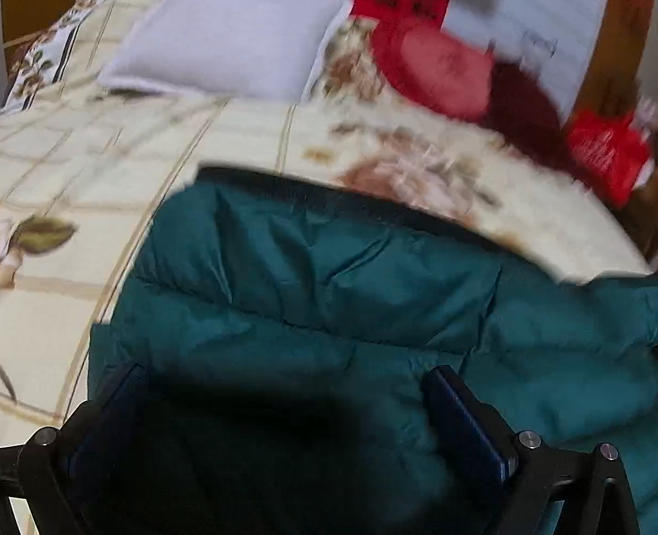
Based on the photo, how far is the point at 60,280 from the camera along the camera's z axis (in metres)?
0.188

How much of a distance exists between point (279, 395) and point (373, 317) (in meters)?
0.044

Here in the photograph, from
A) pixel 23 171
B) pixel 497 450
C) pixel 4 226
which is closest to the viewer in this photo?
pixel 497 450

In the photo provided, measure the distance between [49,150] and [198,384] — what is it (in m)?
0.418

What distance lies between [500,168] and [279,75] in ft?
1.428

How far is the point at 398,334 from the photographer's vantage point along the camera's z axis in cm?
12.3

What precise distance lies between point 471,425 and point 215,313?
0.090 m

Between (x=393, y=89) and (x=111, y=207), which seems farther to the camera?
(x=393, y=89)

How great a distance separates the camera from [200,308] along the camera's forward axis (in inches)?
4.32

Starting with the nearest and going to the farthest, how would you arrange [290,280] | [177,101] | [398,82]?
1. [290,280]
2. [177,101]
3. [398,82]

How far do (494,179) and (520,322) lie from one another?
44.1 cm

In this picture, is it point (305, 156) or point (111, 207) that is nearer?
point (111, 207)

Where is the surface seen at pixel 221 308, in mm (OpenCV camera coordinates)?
(-38, 14, 111)

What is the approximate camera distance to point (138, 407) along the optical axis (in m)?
0.089

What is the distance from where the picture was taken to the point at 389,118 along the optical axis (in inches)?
26.22

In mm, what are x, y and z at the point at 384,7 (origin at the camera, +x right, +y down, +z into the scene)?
(192, -763, 753)

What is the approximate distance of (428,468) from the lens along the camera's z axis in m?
0.087

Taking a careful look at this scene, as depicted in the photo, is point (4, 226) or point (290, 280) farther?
point (4, 226)

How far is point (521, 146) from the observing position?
32.32 inches

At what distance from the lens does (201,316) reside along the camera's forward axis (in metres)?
0.108

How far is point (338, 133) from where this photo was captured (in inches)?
17.80

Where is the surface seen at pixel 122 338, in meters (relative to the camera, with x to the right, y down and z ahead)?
(-0.075, 0.026, 0.103)

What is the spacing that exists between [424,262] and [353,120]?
1.474ft
